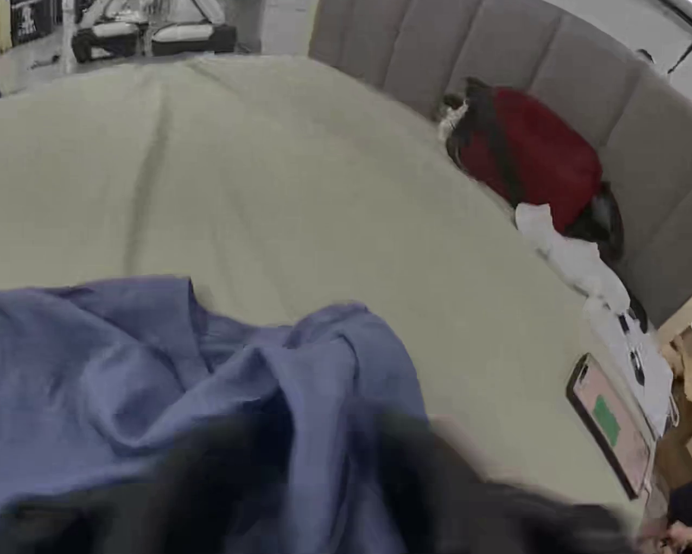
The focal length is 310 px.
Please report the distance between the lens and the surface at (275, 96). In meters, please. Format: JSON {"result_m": 0.465}
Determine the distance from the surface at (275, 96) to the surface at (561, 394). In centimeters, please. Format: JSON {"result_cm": 57.6}
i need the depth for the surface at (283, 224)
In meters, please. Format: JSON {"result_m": 0.257}
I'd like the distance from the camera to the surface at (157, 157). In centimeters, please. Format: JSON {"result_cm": 27.2}
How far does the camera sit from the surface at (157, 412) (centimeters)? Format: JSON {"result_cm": 10.9}
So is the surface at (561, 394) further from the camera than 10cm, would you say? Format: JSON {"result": true}
